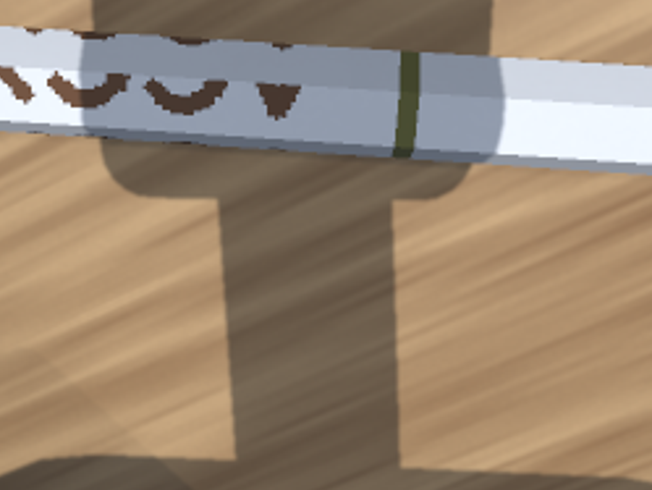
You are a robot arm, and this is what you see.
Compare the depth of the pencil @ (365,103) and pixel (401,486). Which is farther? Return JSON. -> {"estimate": "pixel (401,486)"}
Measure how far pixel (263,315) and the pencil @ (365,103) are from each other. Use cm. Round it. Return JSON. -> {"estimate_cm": 3}
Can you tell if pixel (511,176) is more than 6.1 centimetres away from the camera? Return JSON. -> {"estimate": true}
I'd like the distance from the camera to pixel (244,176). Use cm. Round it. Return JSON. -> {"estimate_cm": 11}
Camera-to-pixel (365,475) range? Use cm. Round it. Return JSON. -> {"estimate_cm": 12}
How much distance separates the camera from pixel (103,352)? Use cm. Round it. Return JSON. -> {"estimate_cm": 12}
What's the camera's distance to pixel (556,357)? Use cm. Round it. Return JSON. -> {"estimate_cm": 11}
